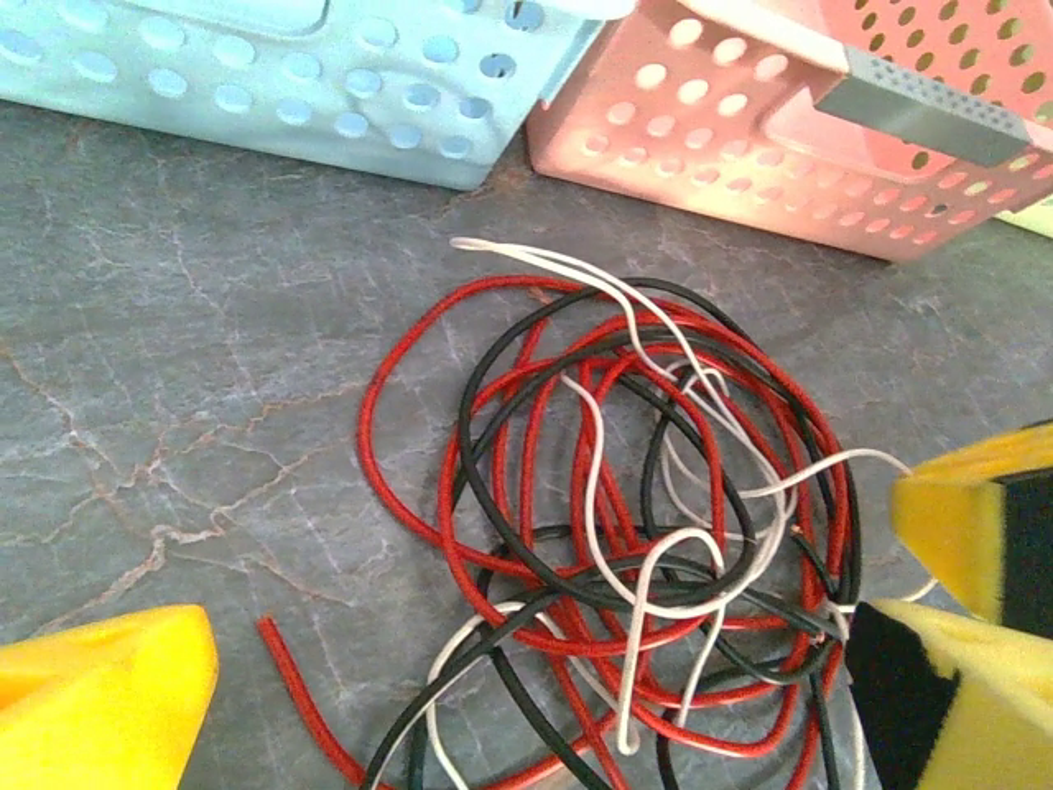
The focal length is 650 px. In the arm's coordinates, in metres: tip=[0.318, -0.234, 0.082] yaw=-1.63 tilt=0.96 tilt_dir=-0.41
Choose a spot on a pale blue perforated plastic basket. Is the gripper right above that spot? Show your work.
Pale blue perforated plastic basket: at (407, 89)
Spot straight below the gripper: (397, 656)
Gap right in the image ≈ -0.020 m
Gap up in the image ≈ 0.130 m
Image right, in the arm's axes = (cos(yaw), sin(yaw)) = (cos(-1.63), sin(-1.63)) = (-0.059, -0.998)
Image up, in the arm's axes = (-sin(yaw), cos(yaw)) = (0.998, -0.059)
Move = gap right × image right + gap up × image up = -0.020 × (-0.059, -0.998) + 0.130 × (0.998, -0.059) = (0.131, 0.012) m
New position = tip + move = (0.318, -0.234) + (0.131, 0.012) = (0.449, -0.222) m
Length of the move = √(0.131² + 0.012²) = 0.132 m
Lined up (within 0.02 m)? 0.132 ≥ 0.02, so no
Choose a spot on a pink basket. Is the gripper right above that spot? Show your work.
Pink basket: at (762, 114)
Spot straight below the gripper: (397, 656)
Gap right in the image ≈ 0.084 m
Gap up in the image ≈ 0.152 m
Image right, in the arm's axes = (cos(yaw), sin(yaw)) = (cos(-1.63), sin(-1.63)) = (-0.059, -0.998)
Image up, in the arm's axes = (-sin(yaw), cos(yaw)) = (0.998, -0.059)
Move = gap right × image right + gap up × image up = 0.084 × (-0.059, -0.998) + 0.152 × (0.998, -0.059) = (0.147, -0.093) m
New position = tip + move = (0.318, -0.234) + (0.147, -0.093) = (0.465, -0.327) m
Length of the move = √(0.147² + (-0.093)²) = 0.174 m
Lined up (within 0.02 m)? 0.174 ≥ 0.02, so no
